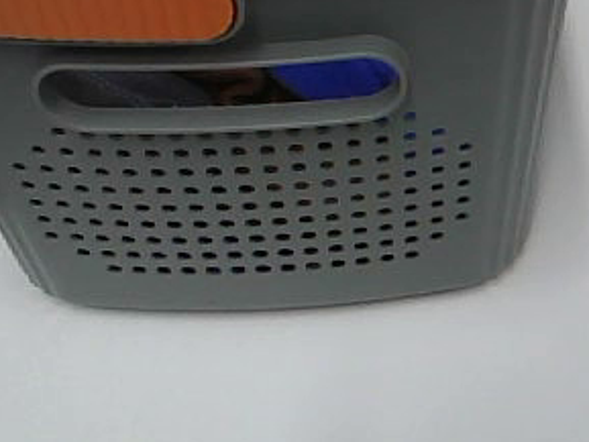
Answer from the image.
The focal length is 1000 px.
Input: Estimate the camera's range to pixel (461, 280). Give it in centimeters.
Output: About 43.7 cm
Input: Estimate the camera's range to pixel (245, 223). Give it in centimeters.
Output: About 39.6 cm
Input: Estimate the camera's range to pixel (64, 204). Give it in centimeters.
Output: About 40.0 cm
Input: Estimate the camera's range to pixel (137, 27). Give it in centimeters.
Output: About 30.7 cm
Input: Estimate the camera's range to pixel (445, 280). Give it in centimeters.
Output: About 43.5 cm
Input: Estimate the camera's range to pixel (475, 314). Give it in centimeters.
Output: About 44.0 cm
